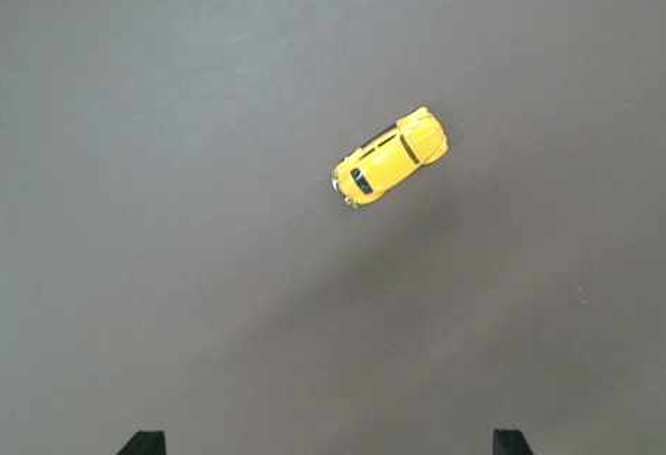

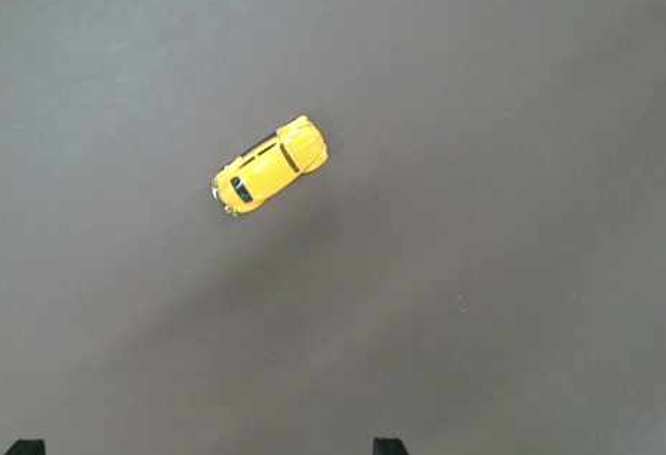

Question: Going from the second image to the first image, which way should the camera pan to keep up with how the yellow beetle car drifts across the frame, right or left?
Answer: right

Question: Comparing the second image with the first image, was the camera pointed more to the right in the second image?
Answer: yes

